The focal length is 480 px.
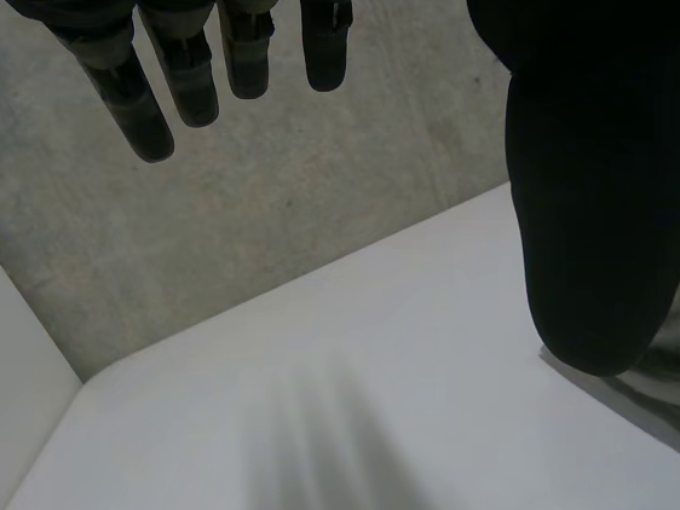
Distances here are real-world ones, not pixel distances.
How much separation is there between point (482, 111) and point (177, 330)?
1.734ft

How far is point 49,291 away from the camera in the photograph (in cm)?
61.7

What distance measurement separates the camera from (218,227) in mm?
641

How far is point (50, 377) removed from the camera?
1.864 feet

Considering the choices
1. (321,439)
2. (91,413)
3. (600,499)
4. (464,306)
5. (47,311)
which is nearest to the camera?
(600,499)

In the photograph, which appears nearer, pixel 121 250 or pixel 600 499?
pixel 600 499

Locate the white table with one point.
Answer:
[320,463]

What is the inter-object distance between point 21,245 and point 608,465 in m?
0.66

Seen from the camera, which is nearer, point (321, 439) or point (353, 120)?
point (321, 439)

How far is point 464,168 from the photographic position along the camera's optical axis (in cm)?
69.1

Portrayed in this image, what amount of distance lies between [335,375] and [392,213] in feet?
1.12

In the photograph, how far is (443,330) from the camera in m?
0.39

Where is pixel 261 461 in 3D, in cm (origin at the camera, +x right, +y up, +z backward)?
(-5.5, -14.5, -32.8)

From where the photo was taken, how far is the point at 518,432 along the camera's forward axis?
0.26m

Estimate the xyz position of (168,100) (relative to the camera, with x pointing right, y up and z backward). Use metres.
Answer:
(-0.210, 0.190, -0.591)

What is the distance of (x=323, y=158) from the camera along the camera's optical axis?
2.125 ft

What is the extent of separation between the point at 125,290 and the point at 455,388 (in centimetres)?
48.7

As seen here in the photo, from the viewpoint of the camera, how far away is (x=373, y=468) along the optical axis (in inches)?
11.06
